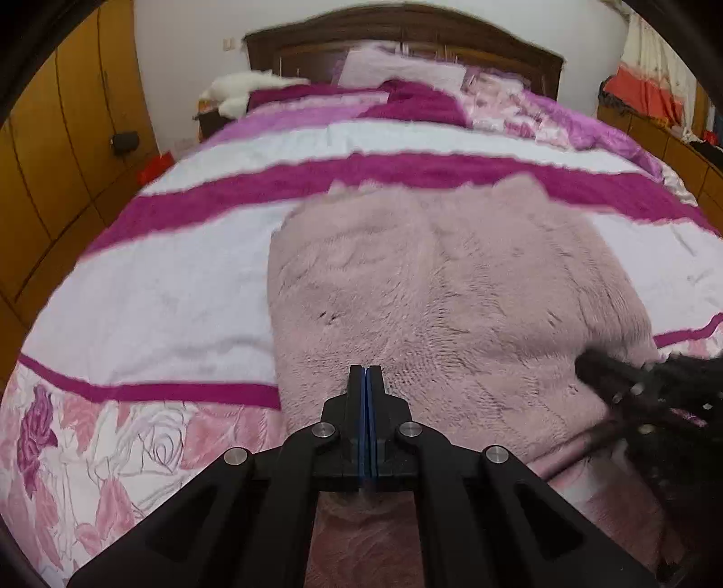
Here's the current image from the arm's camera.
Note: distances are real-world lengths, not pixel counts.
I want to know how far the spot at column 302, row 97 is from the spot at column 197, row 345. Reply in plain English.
Estimated: 135.5 centimeters.
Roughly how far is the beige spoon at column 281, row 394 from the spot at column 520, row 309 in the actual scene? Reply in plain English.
I don't see a beige spoon.
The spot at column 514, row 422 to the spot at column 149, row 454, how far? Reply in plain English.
About 19.4 centimeters, straight-line.
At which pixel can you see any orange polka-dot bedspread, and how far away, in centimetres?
I don't see the orange polka-dot bedspread anywhere in the frame.
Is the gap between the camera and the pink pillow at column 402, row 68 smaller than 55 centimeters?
No
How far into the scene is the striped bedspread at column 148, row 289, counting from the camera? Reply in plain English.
Looks like 19.9 centimeters.
